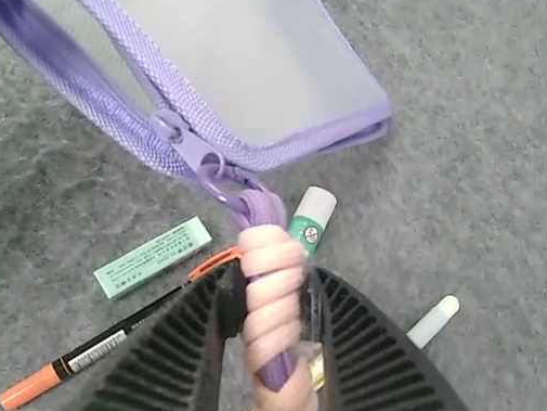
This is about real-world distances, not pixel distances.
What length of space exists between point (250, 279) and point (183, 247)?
0.477 ft

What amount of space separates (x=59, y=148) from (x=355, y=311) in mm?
223

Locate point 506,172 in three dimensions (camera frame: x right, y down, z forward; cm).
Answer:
(17.4, -2.4, 35.3)

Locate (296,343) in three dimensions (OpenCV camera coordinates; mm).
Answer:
(6, 33, 119)

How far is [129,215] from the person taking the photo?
0.277 metres

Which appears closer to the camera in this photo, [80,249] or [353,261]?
[80,249]

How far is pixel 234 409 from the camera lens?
26.5 centimetres

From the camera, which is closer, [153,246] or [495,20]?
[153,246]

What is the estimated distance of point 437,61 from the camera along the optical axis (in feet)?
1.190

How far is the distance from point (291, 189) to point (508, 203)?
6.53 inches

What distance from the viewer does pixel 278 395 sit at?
0.382 ft

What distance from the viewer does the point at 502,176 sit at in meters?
0.351

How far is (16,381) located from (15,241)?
68mm

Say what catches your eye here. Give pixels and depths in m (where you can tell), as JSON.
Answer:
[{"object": "small green-and-white tube", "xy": [309, 219], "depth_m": 0.285}, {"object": "slider", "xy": [177, 133], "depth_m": 0.157}, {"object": "pink-and-purple zip pull cord", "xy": [270, 264]}]

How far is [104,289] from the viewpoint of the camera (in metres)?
0.249

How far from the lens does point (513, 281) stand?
0.331 meters

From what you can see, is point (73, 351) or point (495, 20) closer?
point (73, 351)

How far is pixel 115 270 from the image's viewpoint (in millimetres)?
253
